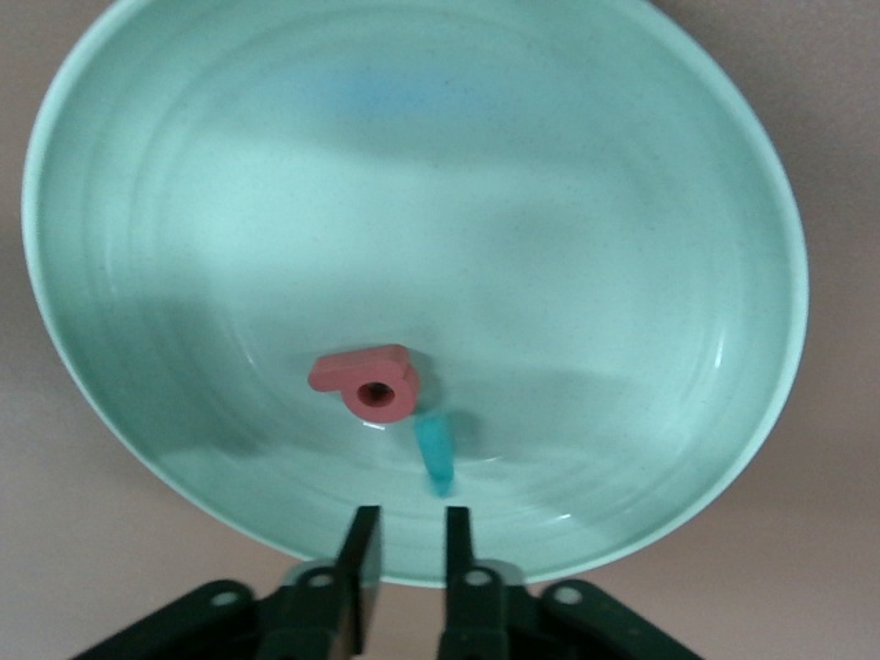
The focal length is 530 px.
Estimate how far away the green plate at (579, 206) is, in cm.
13.0
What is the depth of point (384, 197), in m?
0.139
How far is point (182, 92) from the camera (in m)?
0.121
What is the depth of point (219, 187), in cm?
14.1
